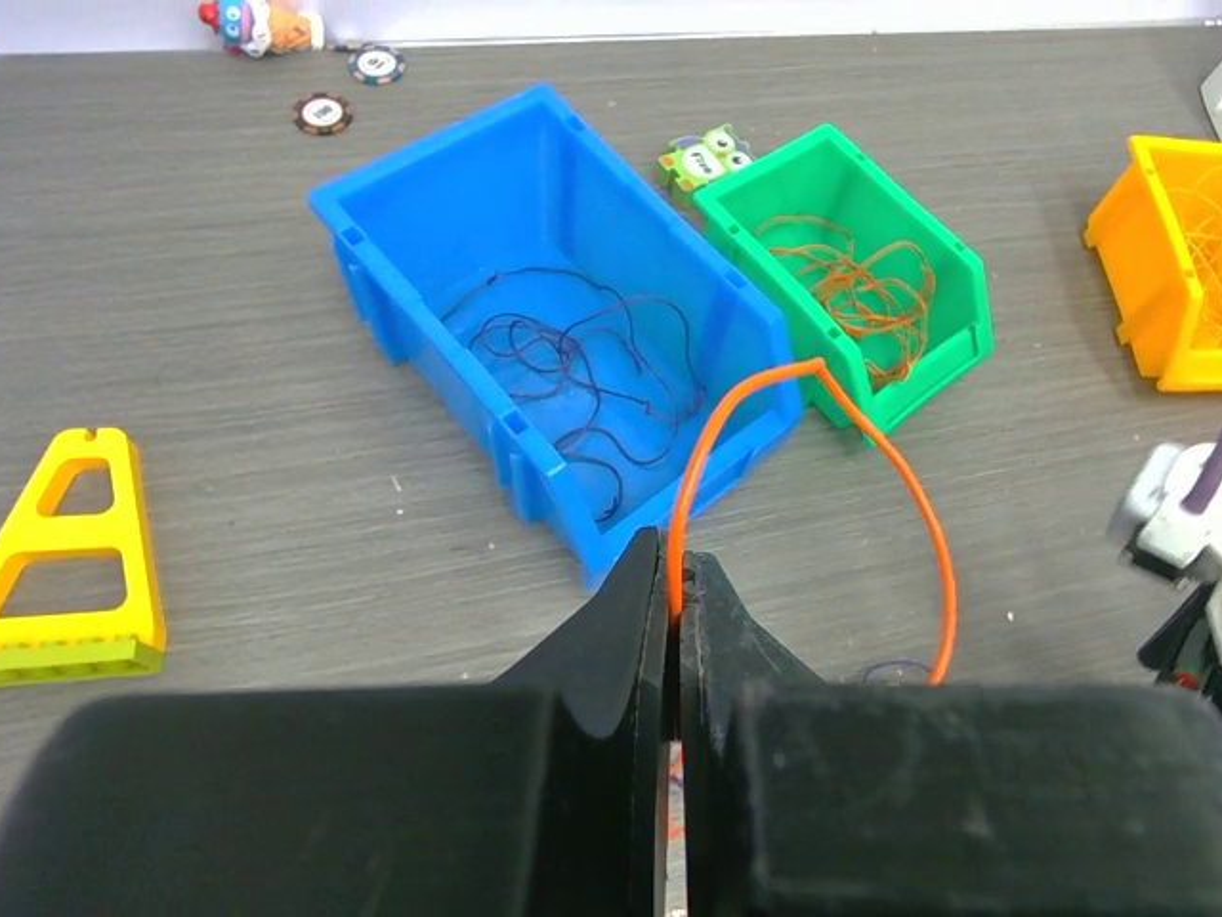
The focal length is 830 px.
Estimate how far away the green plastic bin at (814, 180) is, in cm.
51.7
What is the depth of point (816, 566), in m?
0.486
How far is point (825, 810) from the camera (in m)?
0.031
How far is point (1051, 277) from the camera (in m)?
0.615
